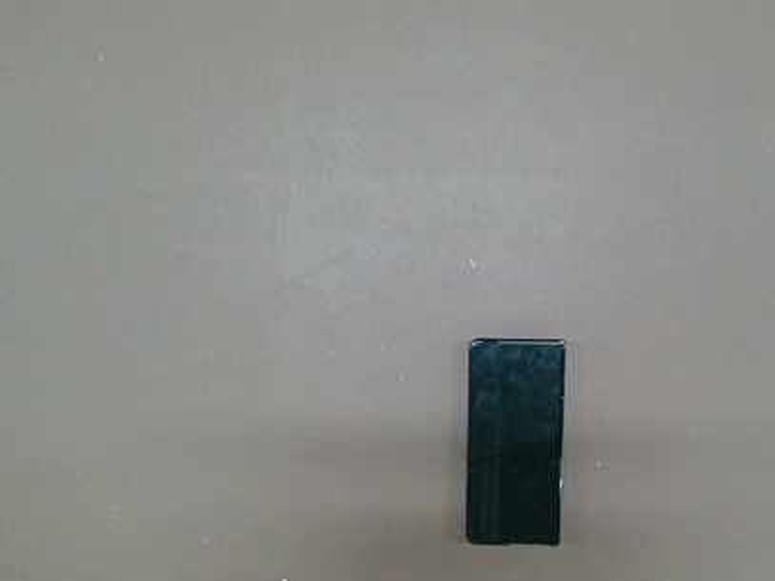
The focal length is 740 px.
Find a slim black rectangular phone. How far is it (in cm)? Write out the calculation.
Location: (515, 376)
Edges: (514, 542), (517, 340)
Span in the image = √((517 - 514)² + (542 - 340)²) = 202 px
Real span ≈ 15.2 cm
Distance = focal length · real span / span in the image = 740 · 15.2 / 202 = 55.7 cm
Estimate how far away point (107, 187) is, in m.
0.543
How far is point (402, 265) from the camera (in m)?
0.550
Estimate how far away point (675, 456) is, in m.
0.565
